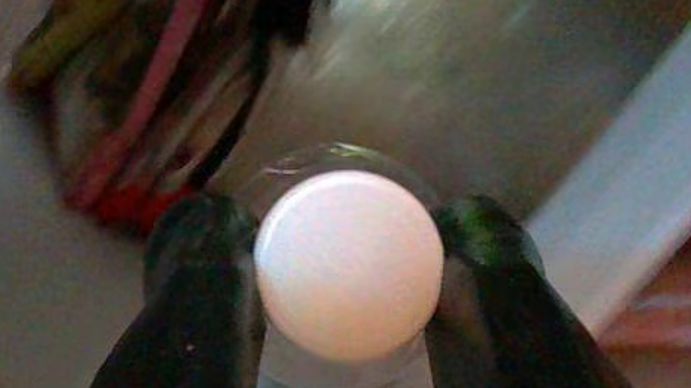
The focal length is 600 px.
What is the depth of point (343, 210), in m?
0.084
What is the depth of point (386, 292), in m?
0.081
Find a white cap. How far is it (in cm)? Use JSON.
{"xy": [349, 248], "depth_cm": 8.3}
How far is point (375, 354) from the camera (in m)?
0.080
